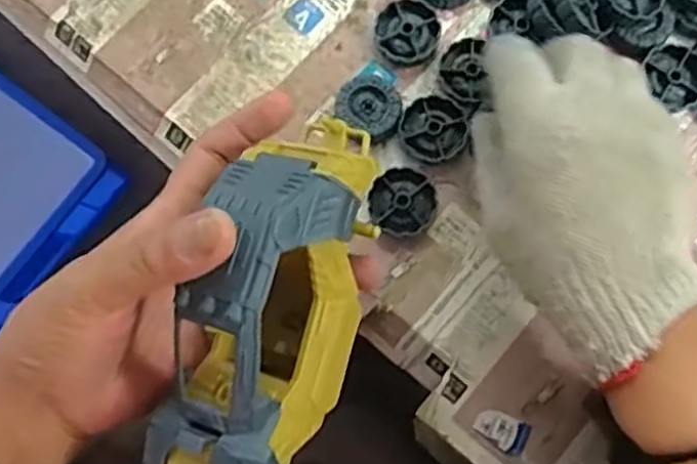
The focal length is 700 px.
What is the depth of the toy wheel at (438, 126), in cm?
40.2
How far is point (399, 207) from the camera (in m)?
0.391
